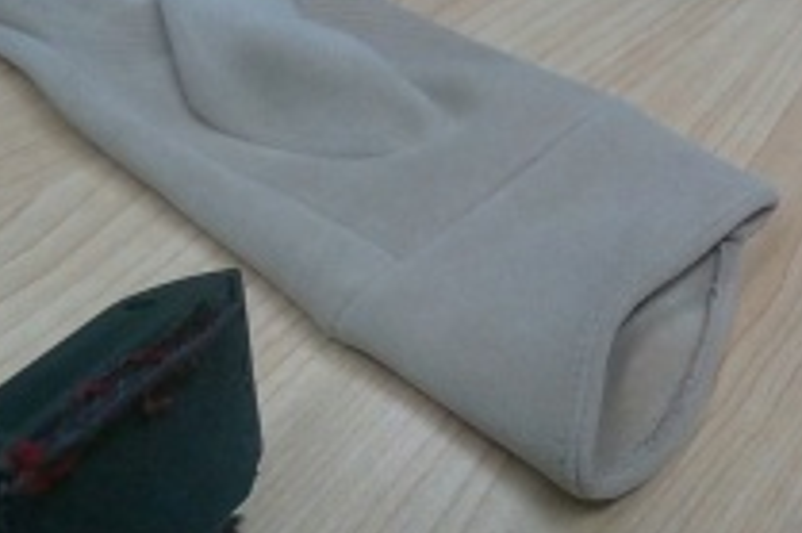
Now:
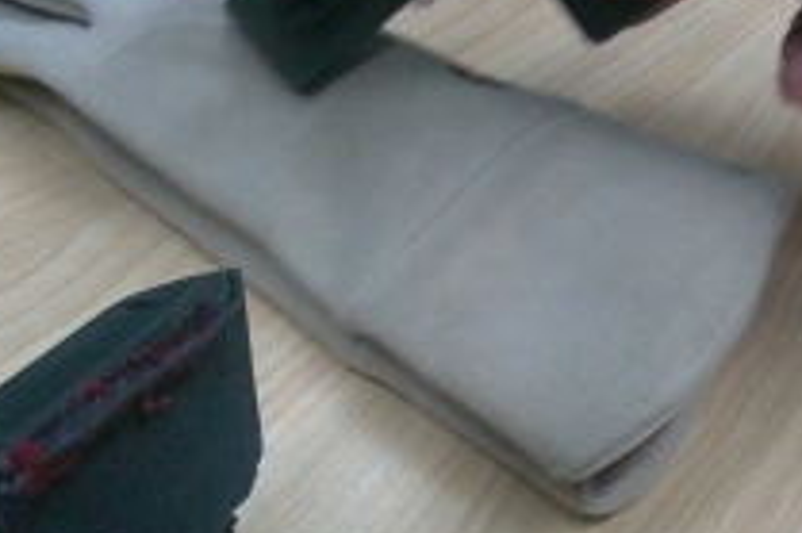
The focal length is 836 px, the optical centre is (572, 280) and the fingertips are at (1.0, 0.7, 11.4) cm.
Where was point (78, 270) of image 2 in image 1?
[43, 230]
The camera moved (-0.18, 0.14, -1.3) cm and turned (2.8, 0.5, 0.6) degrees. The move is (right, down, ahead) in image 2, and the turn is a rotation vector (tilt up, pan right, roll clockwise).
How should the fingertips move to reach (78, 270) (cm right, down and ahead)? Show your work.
Match in image 1: (43, 230)
Lens distortion: small
With the camera's turn undone = (43, 230) rotated by (-2.8, -0.5, -0.6) degrees = (33, 276)
Shift in x = 33 - 78 = -45 px
Pixels from centre = 33 - 572 = -539 px
Depth = (focal length · move right - pixels from centre · move ahead) / shift = (836 · (-0.18) - (-539) · (-1.3)) / (-45) = (-150.48 - 700.7) / (-45) = -851.18 / (-45) = 18.9 cm
Right of the camera = (x - centre x) · depth / focal length = (78 - 572) · 18.9 / 836 = -11.2 cm
Down from the camera = (y - centre y) · depth / focal length = (270 - 280) · 18.9 / 836 = -0.2 cm
From the fingertips = (right, down, depth) - fingertips = (-11.2, -0.2, 18.9) - (1.0, 0.7, 11.4) = (-12.2, -0.9, 7.5) cm
Between the fingers? no
